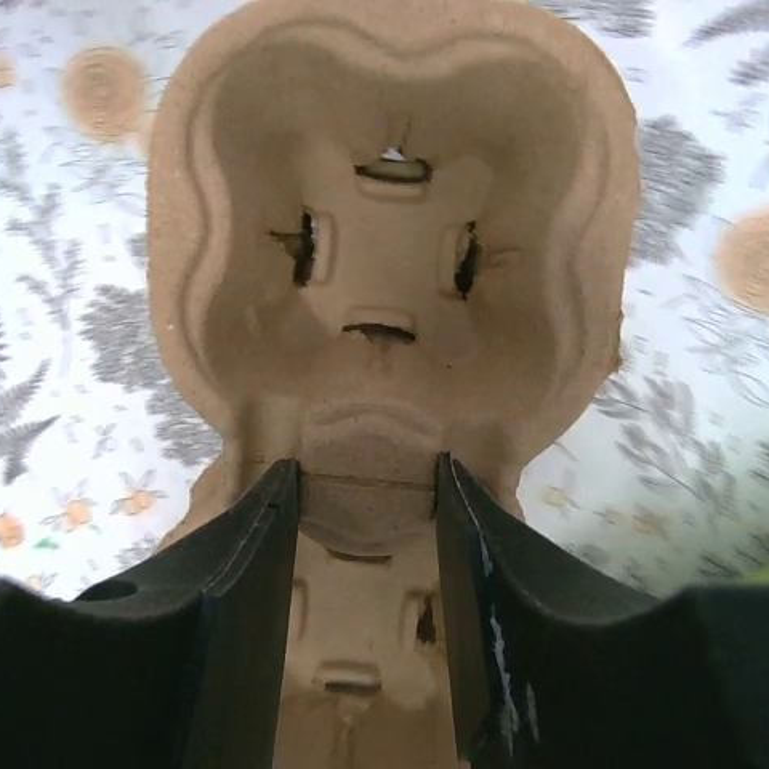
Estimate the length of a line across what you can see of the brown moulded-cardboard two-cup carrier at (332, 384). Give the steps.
True size: about 9.7 cm
Endpoints: (177, 384), (598, 384)
Size in the image = 598 - 177 = 421 px
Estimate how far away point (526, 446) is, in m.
0.147
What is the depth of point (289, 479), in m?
0.128
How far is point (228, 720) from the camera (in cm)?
7.2
